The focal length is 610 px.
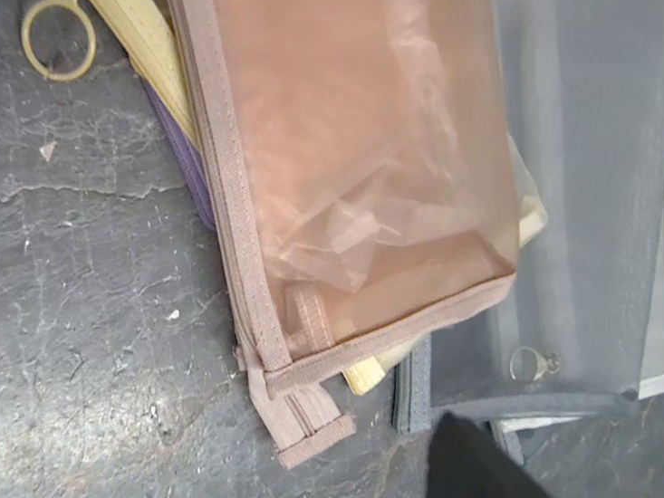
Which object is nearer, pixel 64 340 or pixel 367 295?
pixel 64 340

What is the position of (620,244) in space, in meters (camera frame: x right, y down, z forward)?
(0.131, -0.004, 0.341)

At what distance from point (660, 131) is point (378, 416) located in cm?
17.9

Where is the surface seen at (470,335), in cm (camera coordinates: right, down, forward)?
(6.3, 3.8, 33.4)

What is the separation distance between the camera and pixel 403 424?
319 millimetres

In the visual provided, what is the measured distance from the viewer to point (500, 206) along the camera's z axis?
269 millimetres

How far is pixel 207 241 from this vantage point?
0.233m

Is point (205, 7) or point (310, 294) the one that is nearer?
point (205, 7)

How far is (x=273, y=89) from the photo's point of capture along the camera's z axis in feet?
0.684

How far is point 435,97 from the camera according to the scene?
0.823 feet

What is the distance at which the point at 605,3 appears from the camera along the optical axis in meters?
0.304

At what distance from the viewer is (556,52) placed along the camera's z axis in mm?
308

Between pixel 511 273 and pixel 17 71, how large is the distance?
196mm

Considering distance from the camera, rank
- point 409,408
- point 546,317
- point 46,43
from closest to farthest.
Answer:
1. point 46,43
2. point 409,408
3. point 546,317

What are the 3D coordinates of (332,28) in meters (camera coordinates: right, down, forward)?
(-0.001, -0.073, 0.218)

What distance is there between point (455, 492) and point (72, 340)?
0.479 feet

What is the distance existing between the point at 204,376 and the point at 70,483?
0.063 m

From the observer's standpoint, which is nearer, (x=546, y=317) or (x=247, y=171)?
(x=247, y=171)

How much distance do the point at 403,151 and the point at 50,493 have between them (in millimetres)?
174

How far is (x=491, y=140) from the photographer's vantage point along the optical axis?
0.267 m

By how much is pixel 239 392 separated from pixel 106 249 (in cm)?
8.5

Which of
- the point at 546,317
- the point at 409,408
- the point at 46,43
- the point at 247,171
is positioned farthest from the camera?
the point at 546,317

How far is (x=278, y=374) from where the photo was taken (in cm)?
23.1
